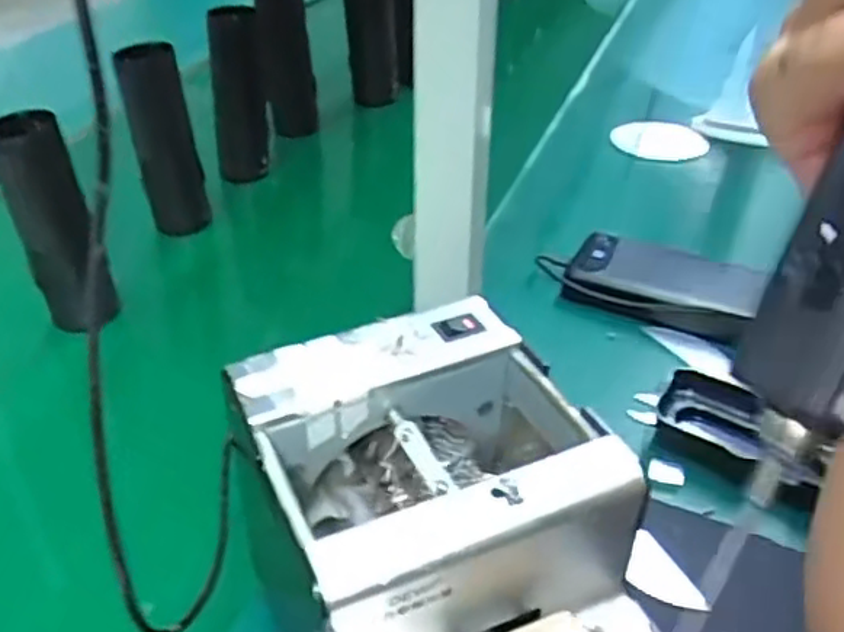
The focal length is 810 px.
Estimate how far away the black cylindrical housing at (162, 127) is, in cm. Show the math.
Opposite edges: (138, 43), (186, 236)
Actual size ≈ 18.0 cm
Apparent size = √((186 - 138)² + (236 - 43)²) = 199 px
Distance from the camera = focal length · actual size / apparent size = 810 · 18.0 / 199 = 73.3 cm
